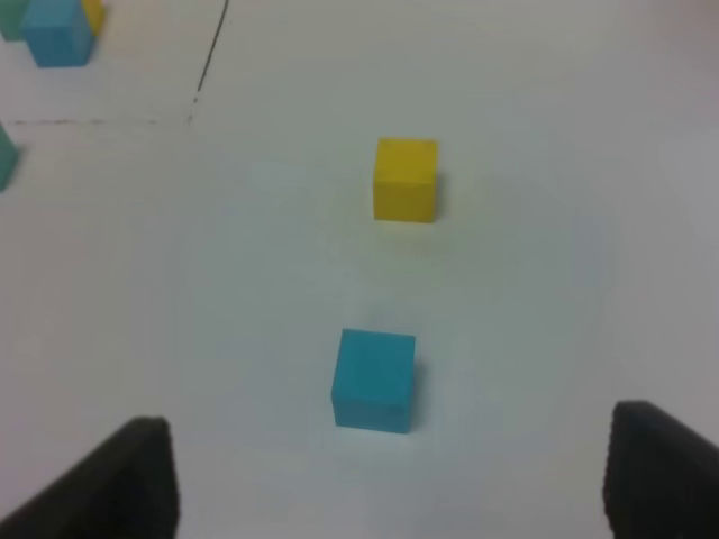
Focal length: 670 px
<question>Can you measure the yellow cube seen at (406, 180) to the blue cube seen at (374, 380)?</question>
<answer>5.7 inches</answer>
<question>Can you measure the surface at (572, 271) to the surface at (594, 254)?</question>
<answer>0.8 inches</answer>
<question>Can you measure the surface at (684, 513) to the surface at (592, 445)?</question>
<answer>11.0 inches</answer>
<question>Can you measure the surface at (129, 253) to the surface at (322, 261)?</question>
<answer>5.0 inches</answer>
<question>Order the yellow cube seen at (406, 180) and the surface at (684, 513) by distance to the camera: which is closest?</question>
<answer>The surface at (684, 513)</answer>
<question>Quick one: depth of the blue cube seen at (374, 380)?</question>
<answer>13.4 inches</answer>
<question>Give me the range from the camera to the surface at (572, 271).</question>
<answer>16.8 inches</answer>
